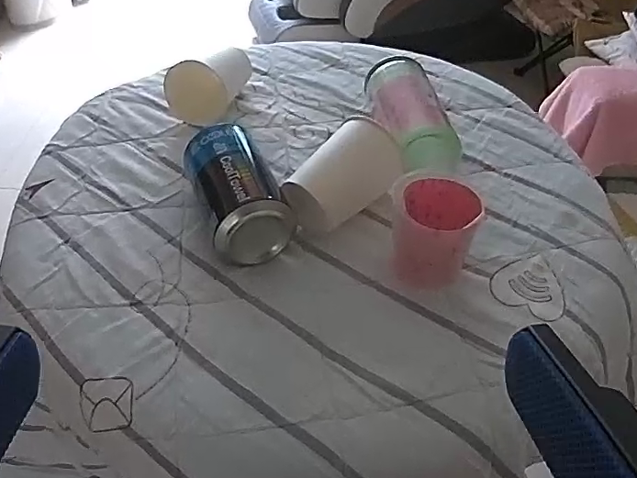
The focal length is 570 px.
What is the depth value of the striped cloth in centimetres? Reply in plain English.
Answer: 31.7 centimeters from the camera.
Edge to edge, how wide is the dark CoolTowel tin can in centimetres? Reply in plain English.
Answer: 5.1 centimeters or so.
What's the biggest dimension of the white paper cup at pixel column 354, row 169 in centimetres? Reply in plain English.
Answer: I make the white paper cup at pixel column 354, row 169 about 10.2 centimeters.
